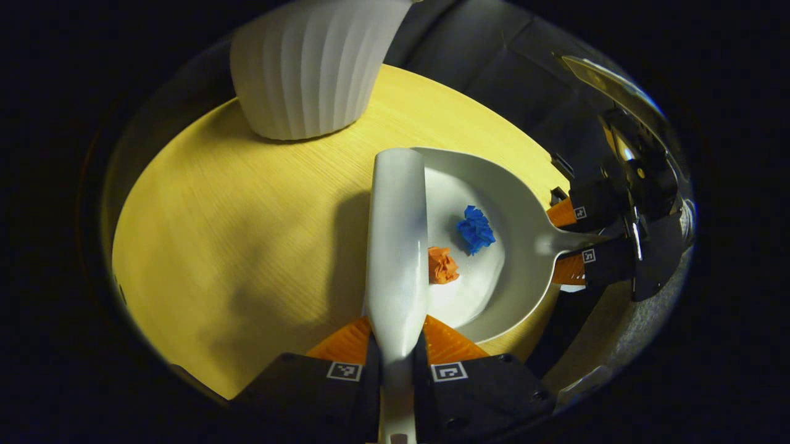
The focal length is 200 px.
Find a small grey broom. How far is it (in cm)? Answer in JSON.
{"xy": [397, 246], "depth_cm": 11.0}
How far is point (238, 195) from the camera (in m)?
0.154
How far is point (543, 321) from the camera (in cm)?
18.6
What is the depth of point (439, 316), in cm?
15.9
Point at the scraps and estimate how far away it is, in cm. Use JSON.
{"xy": [442, 265], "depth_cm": 16.5}
